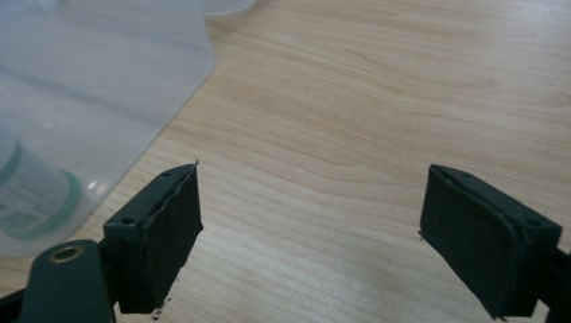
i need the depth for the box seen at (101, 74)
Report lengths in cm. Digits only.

21.7

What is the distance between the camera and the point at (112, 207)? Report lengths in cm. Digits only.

15.2

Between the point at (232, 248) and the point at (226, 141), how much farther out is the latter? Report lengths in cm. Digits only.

3.6

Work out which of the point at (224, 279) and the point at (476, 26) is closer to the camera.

point at (224, 279)

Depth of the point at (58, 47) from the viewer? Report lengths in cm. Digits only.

24.1

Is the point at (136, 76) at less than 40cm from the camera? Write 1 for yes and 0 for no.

1

